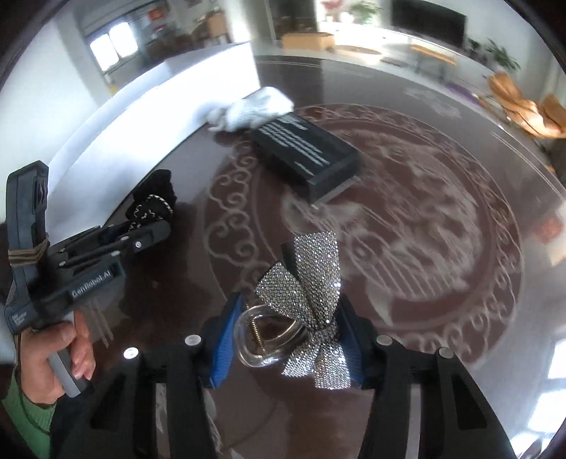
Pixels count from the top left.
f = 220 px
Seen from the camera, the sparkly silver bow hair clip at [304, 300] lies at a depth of 11.2 centimetres.
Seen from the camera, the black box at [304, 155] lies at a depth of 18.2 centimetres.
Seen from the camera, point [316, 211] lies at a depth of 17.9 centimetres.
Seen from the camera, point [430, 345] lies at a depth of 11.7 centimetres.
